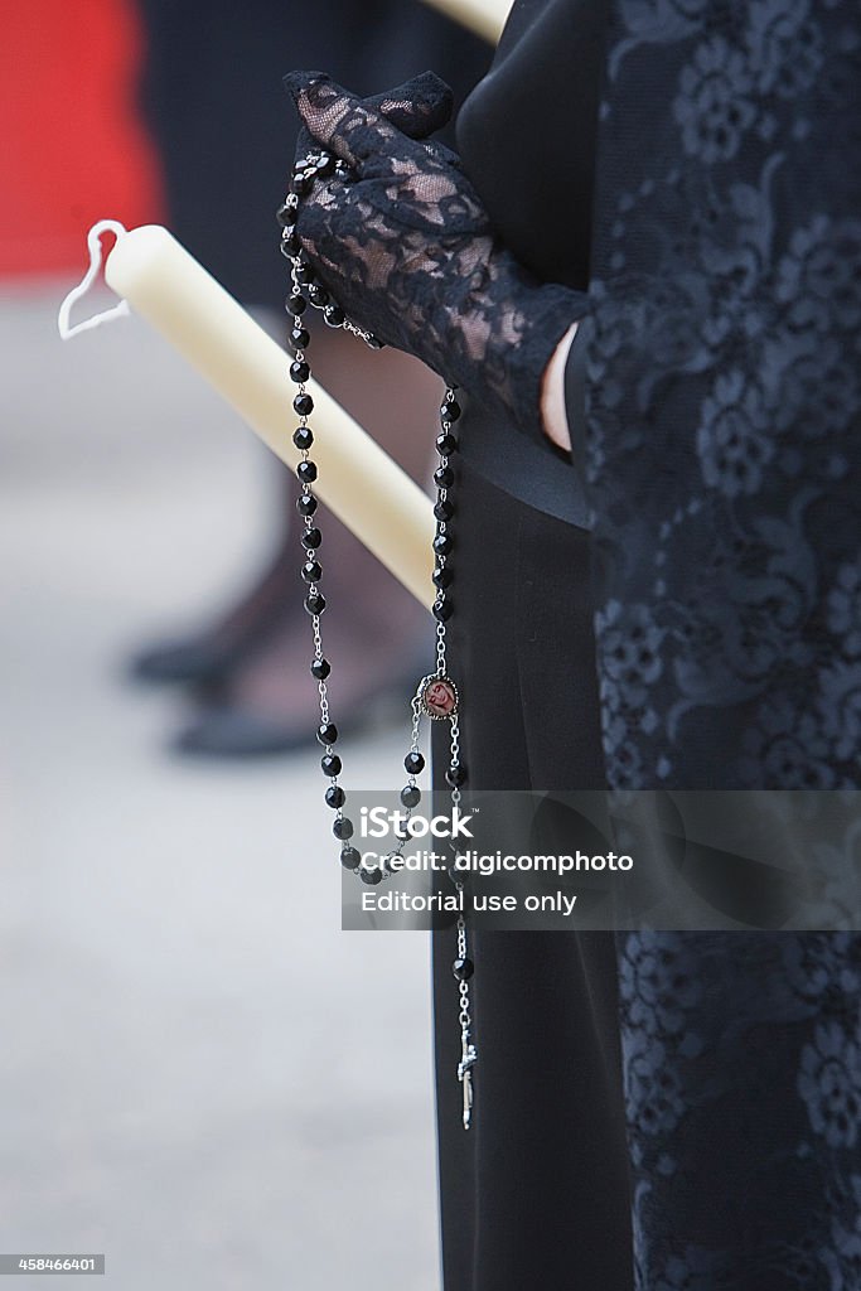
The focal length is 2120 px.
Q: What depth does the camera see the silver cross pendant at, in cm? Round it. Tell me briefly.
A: Estimated at 81 centimetres.
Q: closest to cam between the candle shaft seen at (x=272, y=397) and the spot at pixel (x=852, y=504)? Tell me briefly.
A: The spot at pixel (x=852, y=504) is closer to the camera.
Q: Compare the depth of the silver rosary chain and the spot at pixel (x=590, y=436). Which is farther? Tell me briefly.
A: The farther one is the silver rosary chain.
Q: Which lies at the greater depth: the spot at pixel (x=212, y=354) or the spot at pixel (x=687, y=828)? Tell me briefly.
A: Farther: the spot at pixel (x=212, y=354)
